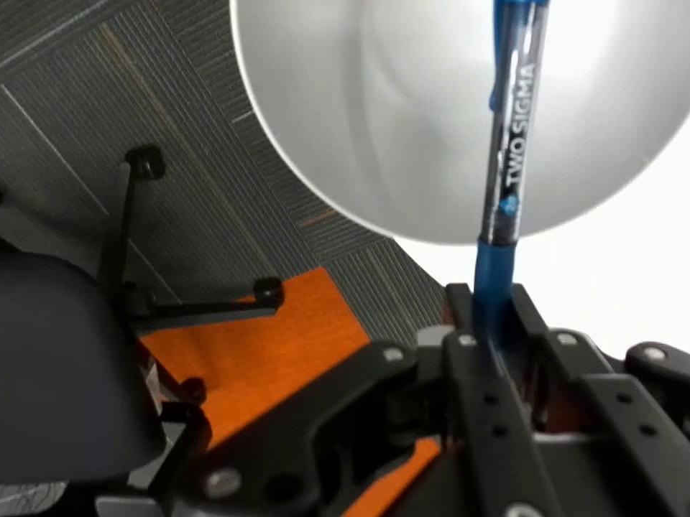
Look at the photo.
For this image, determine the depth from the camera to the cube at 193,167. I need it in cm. can't see any cube
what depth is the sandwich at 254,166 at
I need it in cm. sandwich not visible
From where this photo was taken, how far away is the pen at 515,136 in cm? 12.4cm
